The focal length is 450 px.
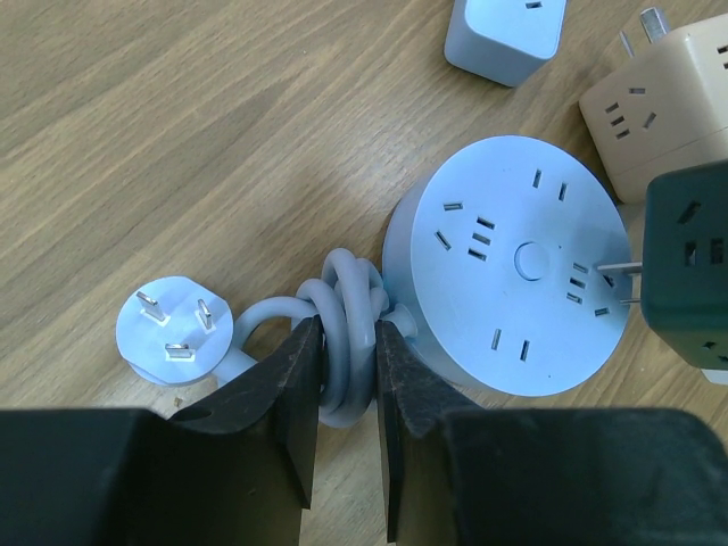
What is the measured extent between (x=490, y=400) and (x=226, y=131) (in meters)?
0.158

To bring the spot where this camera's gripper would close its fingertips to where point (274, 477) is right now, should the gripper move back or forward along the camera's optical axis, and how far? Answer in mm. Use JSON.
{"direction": "back", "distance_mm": 72}

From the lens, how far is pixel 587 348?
0.166m

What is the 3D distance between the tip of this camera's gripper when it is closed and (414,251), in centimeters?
3.4

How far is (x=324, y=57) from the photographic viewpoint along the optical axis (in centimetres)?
19.2

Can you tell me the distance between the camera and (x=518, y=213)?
16.4cm

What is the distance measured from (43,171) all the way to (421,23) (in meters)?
0.170

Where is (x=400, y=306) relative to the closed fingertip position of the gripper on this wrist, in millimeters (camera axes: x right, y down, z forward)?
(18, -7, 10)

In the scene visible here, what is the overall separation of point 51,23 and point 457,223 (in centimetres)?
17.2

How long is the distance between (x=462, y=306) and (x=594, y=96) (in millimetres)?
128

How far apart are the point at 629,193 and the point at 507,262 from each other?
90 millimetres

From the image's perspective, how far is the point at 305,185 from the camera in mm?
184

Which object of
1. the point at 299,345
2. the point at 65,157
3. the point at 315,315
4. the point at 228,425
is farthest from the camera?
the point at 65,157

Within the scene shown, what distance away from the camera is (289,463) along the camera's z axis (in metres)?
0.092

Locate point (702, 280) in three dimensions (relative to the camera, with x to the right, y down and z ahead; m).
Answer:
(0.096, 0.000, 0.126)

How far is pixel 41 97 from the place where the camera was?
0.165 metres

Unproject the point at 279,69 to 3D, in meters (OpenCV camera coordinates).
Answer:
(-0.037, -0.089, 0.187)

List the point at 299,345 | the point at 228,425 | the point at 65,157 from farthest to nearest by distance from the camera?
the point at 65,157 > the point at 299,345 > the point at 228,425

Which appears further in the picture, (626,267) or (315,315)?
(626,267)

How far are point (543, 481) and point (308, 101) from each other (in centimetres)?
18.5

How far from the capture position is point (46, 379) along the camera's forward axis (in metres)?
0.155

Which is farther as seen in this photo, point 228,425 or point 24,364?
point 24,364

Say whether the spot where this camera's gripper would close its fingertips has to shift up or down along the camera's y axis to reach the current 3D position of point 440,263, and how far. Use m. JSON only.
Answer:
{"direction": "up", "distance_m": 0.022}

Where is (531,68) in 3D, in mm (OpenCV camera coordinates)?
(72, -92, 192)

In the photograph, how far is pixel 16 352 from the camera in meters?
0.154

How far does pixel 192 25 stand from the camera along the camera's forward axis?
18.1 cm

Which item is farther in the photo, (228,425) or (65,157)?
(65,157)
